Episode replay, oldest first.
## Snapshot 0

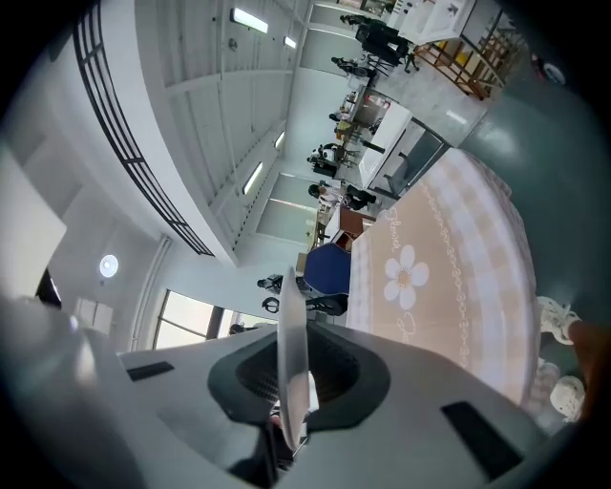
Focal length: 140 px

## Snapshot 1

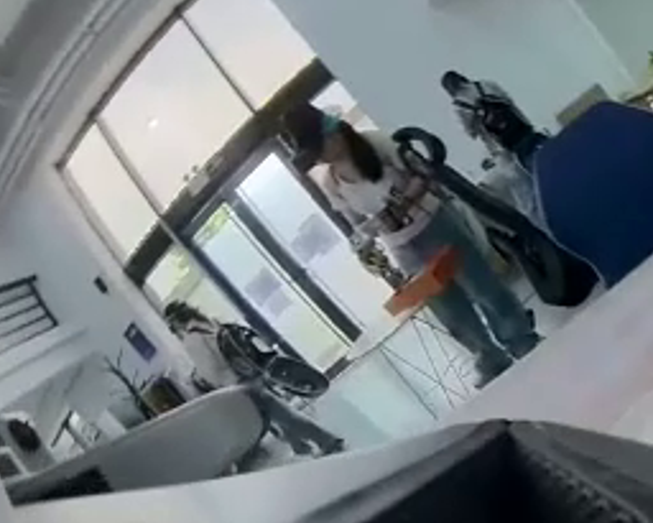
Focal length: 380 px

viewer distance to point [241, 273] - 14.8 feet
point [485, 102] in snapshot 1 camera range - 7.6 feet
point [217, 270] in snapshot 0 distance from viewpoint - 11.8 feet
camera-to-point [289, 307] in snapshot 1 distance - 14.5 feet
